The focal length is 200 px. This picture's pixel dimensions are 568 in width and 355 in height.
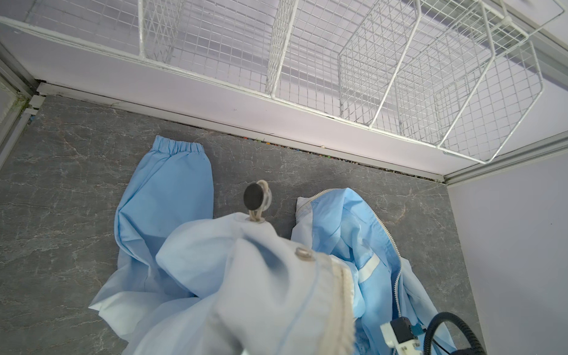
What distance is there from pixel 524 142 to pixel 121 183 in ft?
3.253

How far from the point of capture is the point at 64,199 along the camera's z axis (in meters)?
0.369

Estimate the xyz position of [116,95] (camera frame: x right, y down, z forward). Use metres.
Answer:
(-0.368, -0.169, 0.457)

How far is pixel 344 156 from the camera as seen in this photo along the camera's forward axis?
2.010 feet

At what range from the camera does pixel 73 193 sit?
375 mm

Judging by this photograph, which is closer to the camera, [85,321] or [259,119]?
[85,321]

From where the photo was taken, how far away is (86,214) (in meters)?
0.372

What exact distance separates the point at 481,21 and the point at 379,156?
16.50 inches

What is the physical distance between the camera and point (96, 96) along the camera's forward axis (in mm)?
447

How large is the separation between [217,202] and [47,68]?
0.397 m

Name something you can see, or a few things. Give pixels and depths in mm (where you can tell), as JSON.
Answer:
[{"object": "jacket", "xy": [245, 280]}, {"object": "elastic cuff", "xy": [179, 148], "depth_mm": 441}, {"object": "white zipper", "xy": [396, 286]}]

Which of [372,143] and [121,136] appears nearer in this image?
[121,136]

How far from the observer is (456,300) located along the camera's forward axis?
577 millimetres

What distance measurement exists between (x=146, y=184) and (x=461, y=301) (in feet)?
2.799

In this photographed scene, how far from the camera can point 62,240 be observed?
0.352 metres

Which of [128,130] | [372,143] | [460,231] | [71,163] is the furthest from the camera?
[460,231]

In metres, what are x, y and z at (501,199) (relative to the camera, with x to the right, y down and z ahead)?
(0.666, 0.062, 0.614)

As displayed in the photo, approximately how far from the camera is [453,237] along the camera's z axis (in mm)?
649
